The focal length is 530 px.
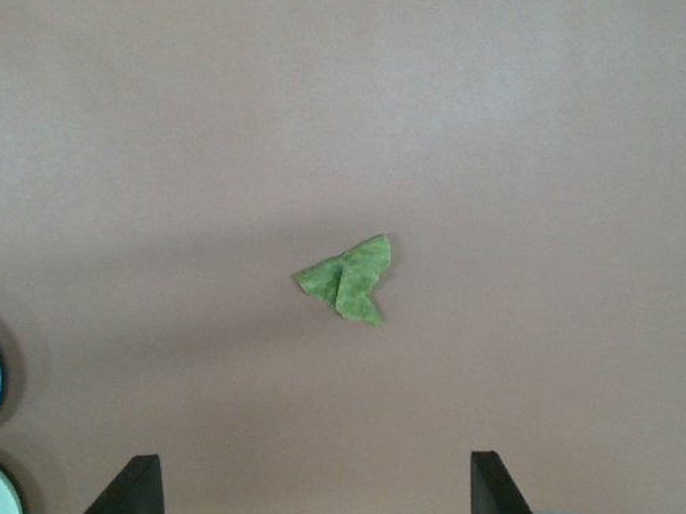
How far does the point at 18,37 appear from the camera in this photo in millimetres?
575

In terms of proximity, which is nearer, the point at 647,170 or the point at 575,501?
the point at 647,170

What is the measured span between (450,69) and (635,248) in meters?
0.291

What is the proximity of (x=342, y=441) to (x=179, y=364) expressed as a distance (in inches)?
8.79

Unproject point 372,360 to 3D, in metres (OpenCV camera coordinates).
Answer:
(0.035, 0.125, 0.630)

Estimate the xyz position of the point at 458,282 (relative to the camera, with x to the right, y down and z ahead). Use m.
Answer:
(0.135, 0.030, 0.607)

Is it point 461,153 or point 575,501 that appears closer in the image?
point 461,153

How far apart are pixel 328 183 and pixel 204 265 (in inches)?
6.87

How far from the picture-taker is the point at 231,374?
2.106ft

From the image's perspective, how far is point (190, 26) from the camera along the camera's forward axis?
22.24 inches

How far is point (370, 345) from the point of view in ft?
2.056

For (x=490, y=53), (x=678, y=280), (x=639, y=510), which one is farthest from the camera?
(x=639, y=510)

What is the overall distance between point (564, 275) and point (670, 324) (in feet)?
0.468

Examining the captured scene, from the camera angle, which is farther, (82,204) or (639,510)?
(639,510)

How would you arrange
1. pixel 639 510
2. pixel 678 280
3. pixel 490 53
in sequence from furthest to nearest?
pixel 639 510
pixel 678 280
pixel 490 53

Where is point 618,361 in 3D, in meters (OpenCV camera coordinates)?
(0.331, 0.125, 0.617)

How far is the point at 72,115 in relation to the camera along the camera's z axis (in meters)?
0.589

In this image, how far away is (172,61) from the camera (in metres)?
0.573

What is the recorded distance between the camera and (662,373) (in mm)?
617

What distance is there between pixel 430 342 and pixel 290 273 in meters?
0.185

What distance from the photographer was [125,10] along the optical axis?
56.4 centimetres

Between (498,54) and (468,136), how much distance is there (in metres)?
0.089

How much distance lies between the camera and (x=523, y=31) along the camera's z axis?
551mm
